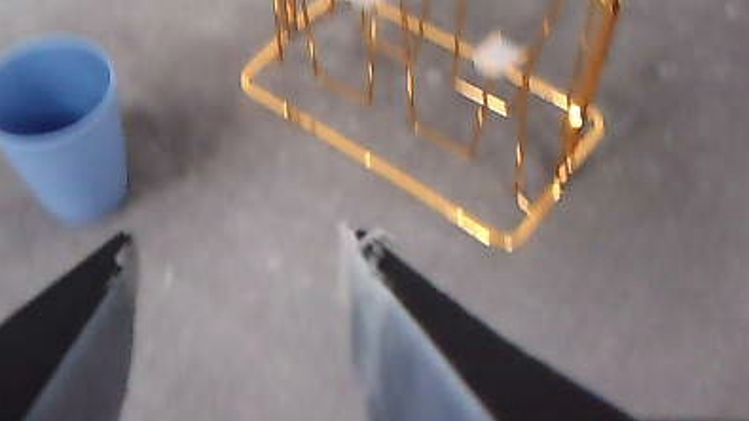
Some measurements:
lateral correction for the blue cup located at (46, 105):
left
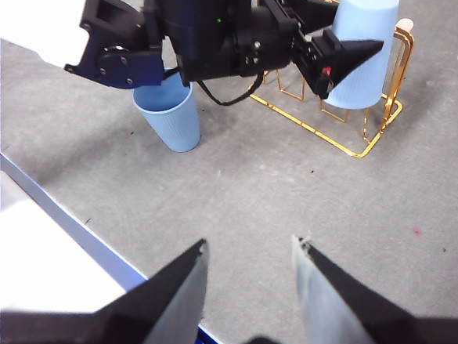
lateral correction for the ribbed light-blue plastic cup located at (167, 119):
left
